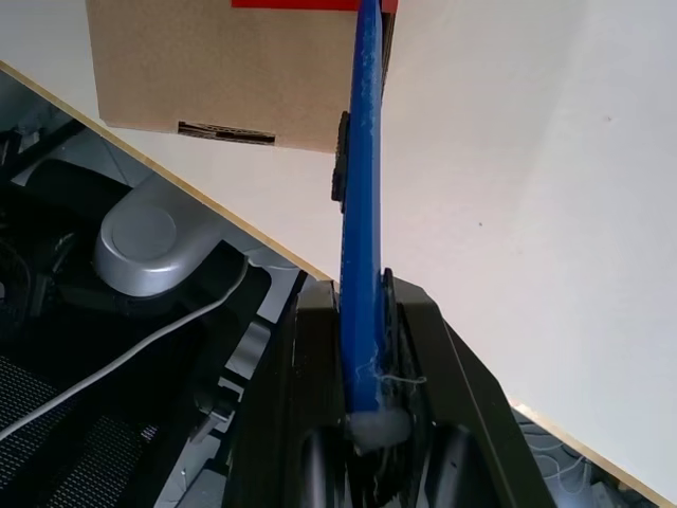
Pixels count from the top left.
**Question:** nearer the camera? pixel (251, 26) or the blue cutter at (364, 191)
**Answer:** The blue cutter at (364, 191).

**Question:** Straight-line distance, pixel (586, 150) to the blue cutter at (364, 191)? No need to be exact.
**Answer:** 18cm.

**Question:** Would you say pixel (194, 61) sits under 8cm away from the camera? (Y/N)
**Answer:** N.

